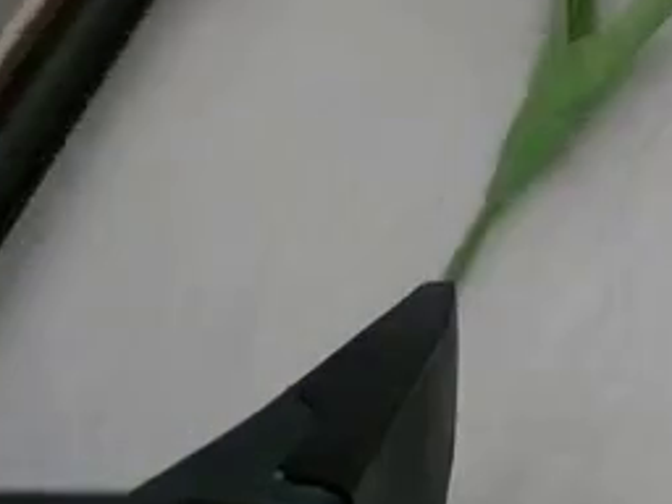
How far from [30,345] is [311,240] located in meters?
0.079

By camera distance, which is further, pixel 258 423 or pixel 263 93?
pixel 263 93

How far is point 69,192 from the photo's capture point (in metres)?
0.267

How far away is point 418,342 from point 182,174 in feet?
0.613

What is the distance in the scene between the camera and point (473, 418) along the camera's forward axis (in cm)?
22.3

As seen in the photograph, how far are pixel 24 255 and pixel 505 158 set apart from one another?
13.9cm

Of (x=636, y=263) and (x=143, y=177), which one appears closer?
(x=636, y=263)

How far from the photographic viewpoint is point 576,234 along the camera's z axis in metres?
0.234

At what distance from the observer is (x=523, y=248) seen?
0.236 m

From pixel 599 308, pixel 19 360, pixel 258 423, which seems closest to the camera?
pixel 258 423

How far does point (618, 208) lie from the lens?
235 mm

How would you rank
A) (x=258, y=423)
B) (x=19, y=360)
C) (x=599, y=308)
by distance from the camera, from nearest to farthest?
(x=258, y=423)
(x=599, y=308)
(x=19, y=360)

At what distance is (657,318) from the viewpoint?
0.729 feet

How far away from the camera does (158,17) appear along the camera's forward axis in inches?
11.20

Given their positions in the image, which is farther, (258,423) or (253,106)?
(253,106)

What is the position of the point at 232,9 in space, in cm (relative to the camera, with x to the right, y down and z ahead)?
(-3.2, -7.9, 28.1)

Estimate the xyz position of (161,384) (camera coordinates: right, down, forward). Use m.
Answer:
(-0.044, 0.034, 0.242)

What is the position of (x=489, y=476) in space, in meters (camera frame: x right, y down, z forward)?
(0.039, 0.057, 0.217)

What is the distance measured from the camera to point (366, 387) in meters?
0.077

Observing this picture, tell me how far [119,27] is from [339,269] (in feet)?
0.353

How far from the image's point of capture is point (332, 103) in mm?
262

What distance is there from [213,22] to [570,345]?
0.152 meters

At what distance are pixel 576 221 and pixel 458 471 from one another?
75mm
